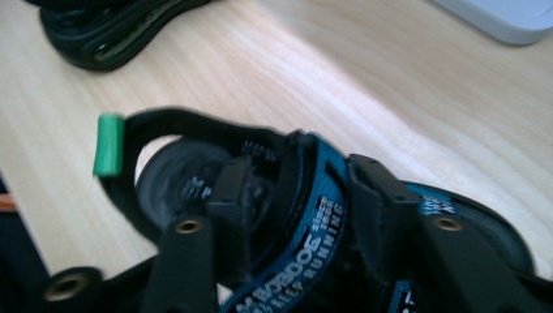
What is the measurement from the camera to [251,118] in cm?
19.1

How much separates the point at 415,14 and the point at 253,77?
0.402 ft

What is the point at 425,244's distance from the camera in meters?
0.06

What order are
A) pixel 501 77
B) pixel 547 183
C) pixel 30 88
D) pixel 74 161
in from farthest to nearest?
1. pixel 30 88
2. pixel 74 161
3. pixel 501 77
4. pixel 547 183

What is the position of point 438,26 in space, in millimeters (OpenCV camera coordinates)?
(112, -89, 193)

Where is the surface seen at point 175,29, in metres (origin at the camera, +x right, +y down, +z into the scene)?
(-0.080, -0.101, 0.223)

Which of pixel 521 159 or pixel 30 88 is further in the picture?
pixel 30 88

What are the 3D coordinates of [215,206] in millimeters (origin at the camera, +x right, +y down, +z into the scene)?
(-14, 12, 68)

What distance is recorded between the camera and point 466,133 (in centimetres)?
16.9

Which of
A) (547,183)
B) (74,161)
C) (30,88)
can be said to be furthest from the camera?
(30,88)

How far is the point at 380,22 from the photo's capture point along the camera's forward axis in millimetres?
201

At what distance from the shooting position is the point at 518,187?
0.16 metres

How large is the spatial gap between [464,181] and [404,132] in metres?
0.04

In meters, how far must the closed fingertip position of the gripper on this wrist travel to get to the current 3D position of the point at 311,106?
0.09

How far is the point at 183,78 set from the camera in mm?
208

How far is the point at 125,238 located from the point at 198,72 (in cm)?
12.3

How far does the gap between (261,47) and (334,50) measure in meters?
0.05

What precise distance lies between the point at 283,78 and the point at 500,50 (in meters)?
0.14

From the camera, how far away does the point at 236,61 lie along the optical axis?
0.21m

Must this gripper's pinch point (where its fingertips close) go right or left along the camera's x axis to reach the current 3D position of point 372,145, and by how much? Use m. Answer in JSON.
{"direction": "right", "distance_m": 0.050}

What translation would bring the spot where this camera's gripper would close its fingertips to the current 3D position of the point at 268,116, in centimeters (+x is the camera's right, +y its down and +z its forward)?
(-1.4, -3.3, 7.7)

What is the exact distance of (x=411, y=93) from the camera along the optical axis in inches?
7.13

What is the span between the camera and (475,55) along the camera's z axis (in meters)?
0.18

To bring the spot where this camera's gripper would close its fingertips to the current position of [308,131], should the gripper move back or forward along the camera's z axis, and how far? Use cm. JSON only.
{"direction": "forward", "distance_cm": 7.0}

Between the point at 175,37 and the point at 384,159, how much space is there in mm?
180

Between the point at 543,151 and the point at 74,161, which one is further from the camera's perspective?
the point at 74,161

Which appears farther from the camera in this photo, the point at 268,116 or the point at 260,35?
the point at 260,35
